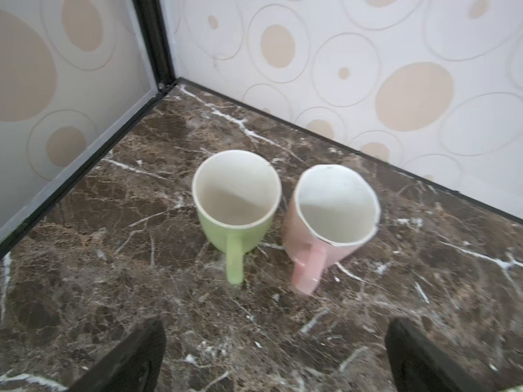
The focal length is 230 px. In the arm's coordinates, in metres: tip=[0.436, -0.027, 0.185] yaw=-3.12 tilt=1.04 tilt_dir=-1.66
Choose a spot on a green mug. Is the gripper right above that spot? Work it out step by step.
Green mug: pixel (235, 185)
Where the gripper would land: (242, 349)
Gap right in the picture ≈ -0.023 m
Gap up in the picture ≈ 0.148 m
Picture right, in the arm's axes = (cos(yaw), sin(yaw)) = (cos(-3.12), sin(-3.12)) = (-1.000, -0.022)
Picture up, in the arm's axes = (-sin(yaw), cos(yaw)) = (0.022, -1.000)
Move = gap right × picture right + gap up × picture up = -0.023 × (-1.000, -0.022) + 0.148 × (0.022, -1.000) = (0.026, -0.147) m
New position = tip + move = (0.436, -0.027) + (0.026, -0.147) = (0.462, -0.174) m
Distance to move = √(0.026² + (-0.147)²) = 0.149 m
Lined up (within 0.02 m)? 0.149 ≥ 0.02, so no
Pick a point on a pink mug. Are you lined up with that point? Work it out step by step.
Pink mug: pixel (334, 209)
Where the gripper would land: (242, 349)
Gap right in the picture ≈ 0.092 m
Gap up in the picture ≈ 0.126 m
Picture right, in the arm's axes = (cos(yaw), sin(yaw)) = (cos(-3.12), sin(-3.12)) = (-1.000, -0.022)
Picture up, in the arm's axes = (-sin(yaw), cos(yaw)) = (0.022, -1.000)
Move = gap right × picture right + gap up × picture up = 0.092 × (-1.000, -0.022) + 0.126 × (0.022, -1.000) = (-0.089, -0.128) m
New position = tip + move = (0.436, -0.027) + (-0.089, -0.128) = (0.347, -0.155) m
Distance to move = √((-0.089)² + (-0.128)²) = 0.156 m
Lined up (within 0.02 m)? 0.156 ≥ 0.02, so no
